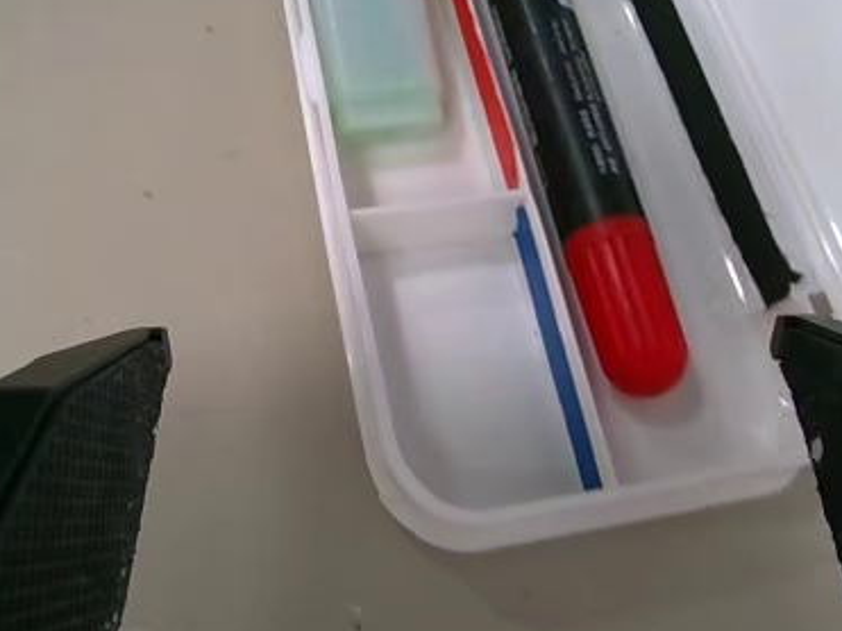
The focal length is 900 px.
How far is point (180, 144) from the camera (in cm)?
20.7
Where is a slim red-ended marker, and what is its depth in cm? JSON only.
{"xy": [593, 203], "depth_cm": 18.8}
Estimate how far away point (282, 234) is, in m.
0.197
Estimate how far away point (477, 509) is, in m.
0.166
